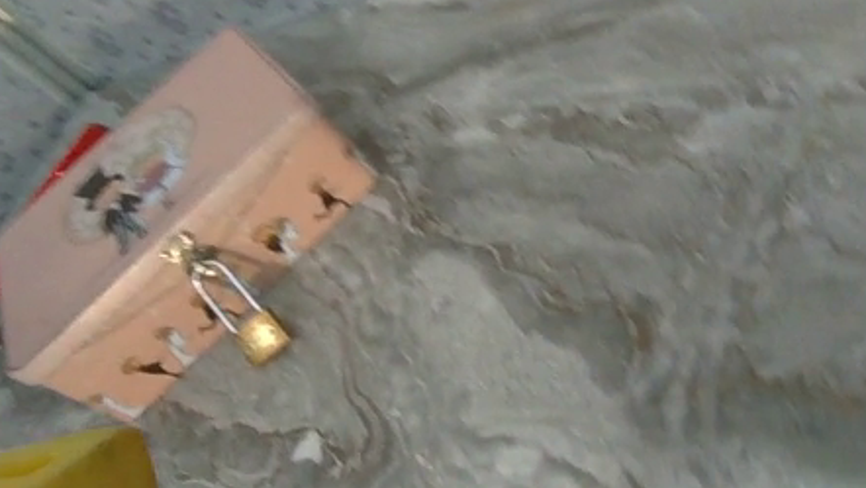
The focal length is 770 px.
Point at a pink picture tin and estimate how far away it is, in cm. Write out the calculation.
Location: (226, 175)
Edge pixels: (36, 385), (325, 121)
Apparent size = √((325 - 36)² + (385 - 121)²) = 391 px
Actual size ≈ 23.4 cm
Distance from the camera = focal length · actual size / apparent size = 770 · 23.4 / 391 = 46.1 cm
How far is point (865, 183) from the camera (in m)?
0.36
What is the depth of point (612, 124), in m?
0.47
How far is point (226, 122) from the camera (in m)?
0.51
